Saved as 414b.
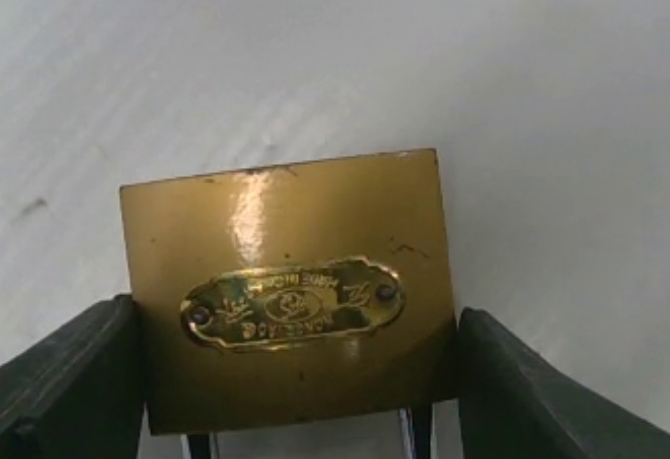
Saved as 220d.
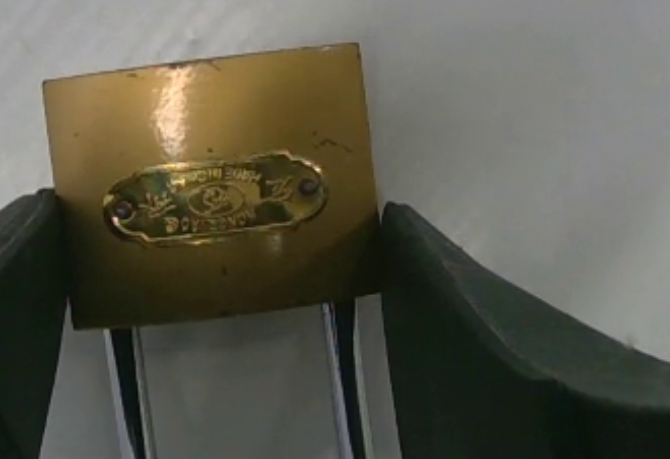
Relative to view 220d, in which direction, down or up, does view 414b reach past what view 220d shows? up
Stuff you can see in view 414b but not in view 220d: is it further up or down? up
